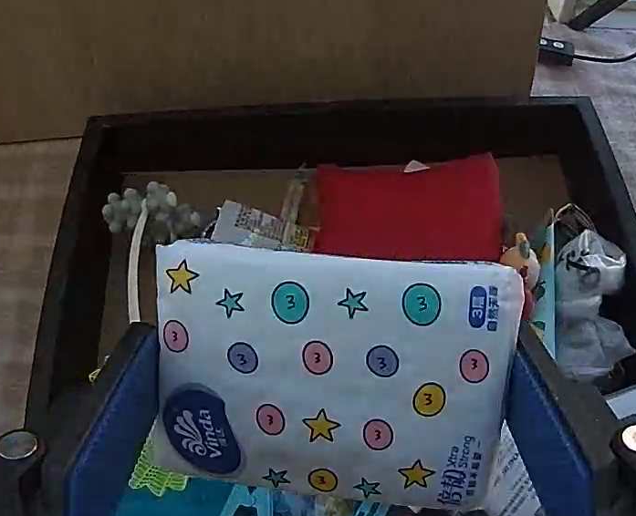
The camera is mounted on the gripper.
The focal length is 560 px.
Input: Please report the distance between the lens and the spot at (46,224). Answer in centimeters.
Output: 34.5 centimeters.
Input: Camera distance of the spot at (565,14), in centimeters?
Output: 41.5 centimeters.
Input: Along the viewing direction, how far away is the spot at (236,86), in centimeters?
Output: 35.0 centimeters.
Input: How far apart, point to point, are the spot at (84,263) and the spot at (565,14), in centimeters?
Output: 42.1 centimeters.
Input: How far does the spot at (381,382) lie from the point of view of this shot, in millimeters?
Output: 107 millimeters.
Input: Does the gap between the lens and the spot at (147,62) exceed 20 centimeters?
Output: Yes.
